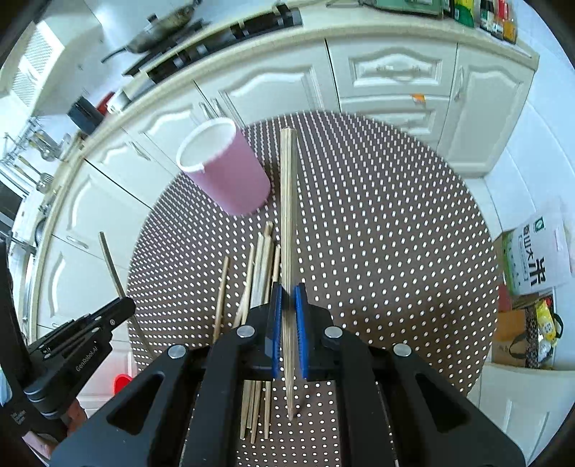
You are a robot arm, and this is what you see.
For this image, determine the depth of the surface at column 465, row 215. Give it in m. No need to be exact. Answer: 0.20 metres
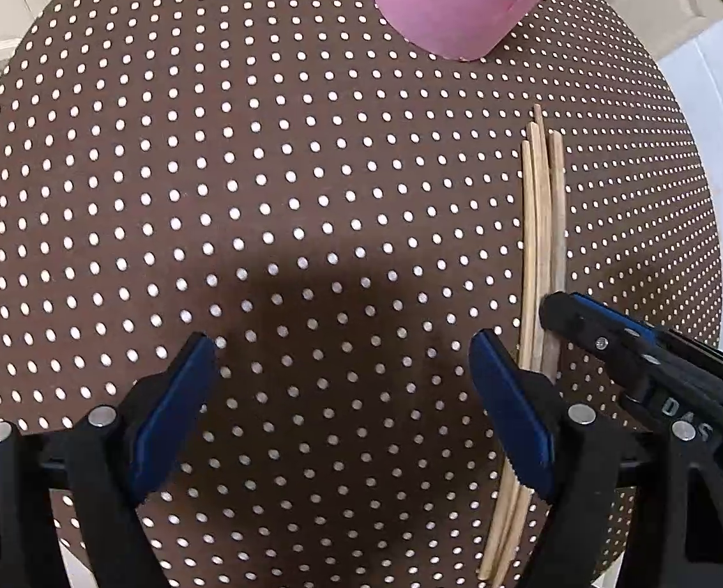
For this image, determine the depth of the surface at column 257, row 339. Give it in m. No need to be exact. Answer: 0.14 metres
